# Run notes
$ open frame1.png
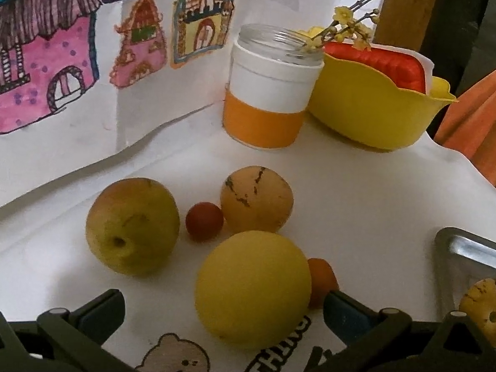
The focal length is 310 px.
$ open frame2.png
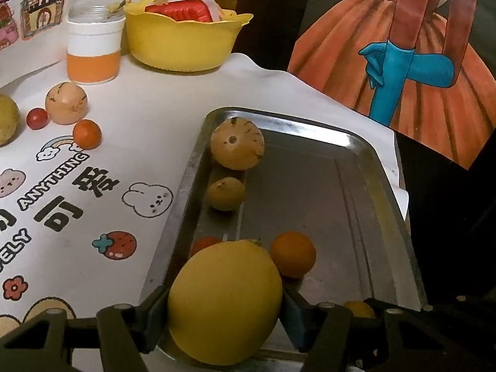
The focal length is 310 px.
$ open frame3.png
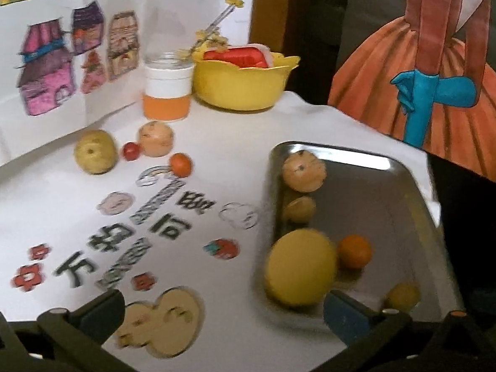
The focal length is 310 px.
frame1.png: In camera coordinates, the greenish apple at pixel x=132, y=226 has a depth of 14.5 cm.
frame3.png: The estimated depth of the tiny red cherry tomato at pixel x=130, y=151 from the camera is 38.1 cm.
